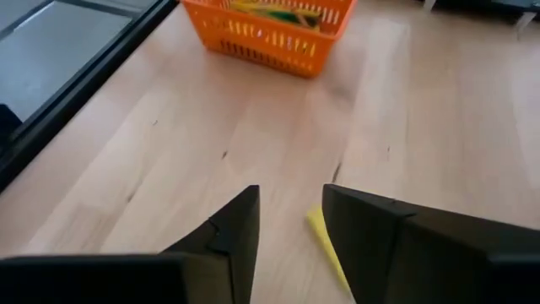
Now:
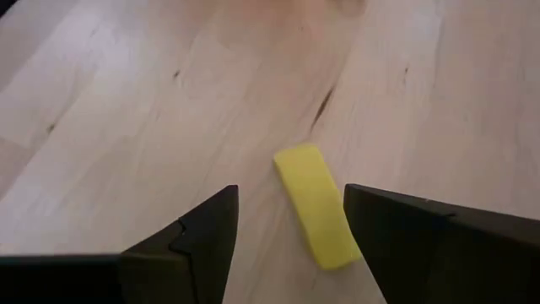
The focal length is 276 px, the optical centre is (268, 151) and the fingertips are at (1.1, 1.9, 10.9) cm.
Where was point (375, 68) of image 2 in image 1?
[367, 148]
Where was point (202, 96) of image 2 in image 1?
[246, 171]
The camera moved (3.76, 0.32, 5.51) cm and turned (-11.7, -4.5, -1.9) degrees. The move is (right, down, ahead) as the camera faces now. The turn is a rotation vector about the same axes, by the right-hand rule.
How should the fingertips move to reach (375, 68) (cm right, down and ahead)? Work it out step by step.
Match in image 1: (367, 148)
Lens distortion: small
Corrected for the turn = (367, 148) rotated by (11.7, 4.5, 1.9) degrees = (396, 94)
Disparity in y = 94 - 68 = 26 px
Pixels from centre = 94 - 151 = -57 px
Depth = (focal length * move down - pixels from centre * move ahead) / disparity = (276 * 0.32 - (-57) * 5.51) / 26 = (88.32 - (-314.07)) / 26 = 402.39 / 26 = 15.5 cm
Right of the camera = (x - centre x) * depth / focal length = (375 - 268) * 15.5 / 276 = 6.0 cm
Down from the camera = (y - centre y) * depth / focal length = (68 - 151) * 15.5 / 276 = -4.7 cm
Offset = (right, down, depth) - fingertips = (6.0, -4.7, 15.5) - (1.1, 1.9, 10.9) = (4.9, -6.6, 4.6) cm
Would the fingertips close on that exact spot? no
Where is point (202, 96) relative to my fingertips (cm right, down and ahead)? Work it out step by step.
Match in image 1: (246, 171)
Lens distortion: small
Corrected for the turn = (246, 171) rotated by (11.7, 4.5, 1.9) degrees = (268, 114)
Disparity in x = 268 - 202 = 66 px
Pixels from centre = 268 - 268 = 0 px
Depth = (focal length * move right - pixels from centre * move ahead) / disparity = (276 * 3.76 - 0 * 5.51) / 66 = (1037.76 - 0) / 66 = 1037.76 / 66 = 15.7 cm
Right of the camera = (x - centre x) * depth / focal length = (202 - 268) * 15.7 / 276 = -3.8 cm
Down from the camera = (y - centre y) * depth / focal length = (96 - 151) * 15.7 / 276 = -3.1 cm
Offset = (right, down, depth) - fingertips = (-3.8, -3.1, 15.7) - (1.1, 1.9, 10.9) = (-4.9, -5.0, 4.8) cm
Would the fingertips close on that exact spot? no
